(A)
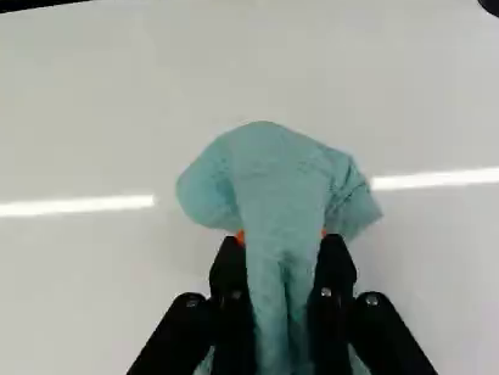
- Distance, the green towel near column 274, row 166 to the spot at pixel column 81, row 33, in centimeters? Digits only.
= 38.1
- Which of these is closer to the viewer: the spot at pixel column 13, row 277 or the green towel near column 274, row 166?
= green towel near column 274, row 166
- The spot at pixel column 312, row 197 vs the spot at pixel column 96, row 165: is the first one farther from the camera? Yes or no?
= No.
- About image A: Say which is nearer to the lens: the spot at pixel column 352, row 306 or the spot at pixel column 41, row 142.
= spot at pixel column 352, row 306
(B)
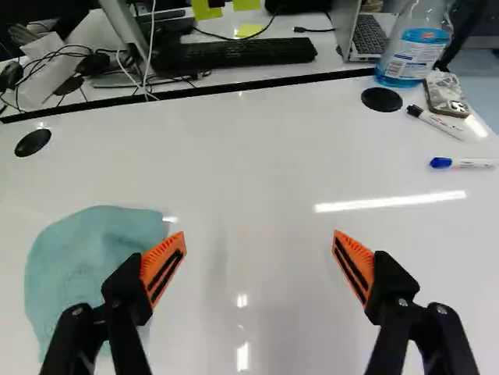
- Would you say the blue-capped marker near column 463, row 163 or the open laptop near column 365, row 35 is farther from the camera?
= open laptop
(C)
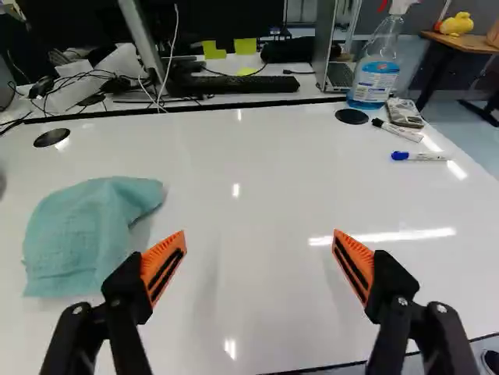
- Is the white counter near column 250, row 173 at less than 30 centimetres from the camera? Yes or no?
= No.
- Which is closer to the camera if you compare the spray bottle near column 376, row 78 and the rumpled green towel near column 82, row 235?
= rumpled green towel
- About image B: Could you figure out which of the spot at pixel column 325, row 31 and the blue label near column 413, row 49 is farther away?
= spot at pixel column 325, row 31
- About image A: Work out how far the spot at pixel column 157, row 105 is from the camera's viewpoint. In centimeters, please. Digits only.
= 32.0
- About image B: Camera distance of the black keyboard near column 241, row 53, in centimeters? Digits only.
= 48.8
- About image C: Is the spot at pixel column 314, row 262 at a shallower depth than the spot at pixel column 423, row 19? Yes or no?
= Yes.
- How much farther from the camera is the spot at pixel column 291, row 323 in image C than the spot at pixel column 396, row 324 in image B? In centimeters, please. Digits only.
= 11.1
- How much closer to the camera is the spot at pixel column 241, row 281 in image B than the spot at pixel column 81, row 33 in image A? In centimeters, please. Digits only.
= 13.8
